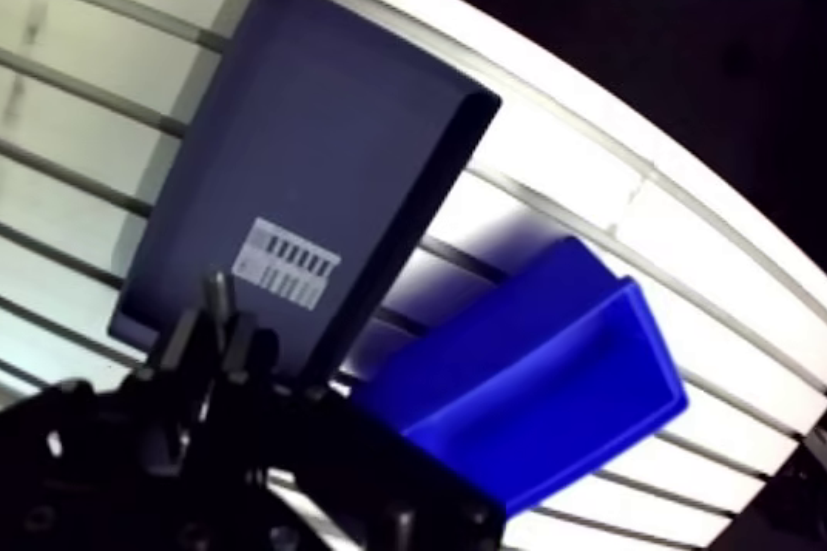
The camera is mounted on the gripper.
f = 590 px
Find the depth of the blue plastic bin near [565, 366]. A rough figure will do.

about 36 cm

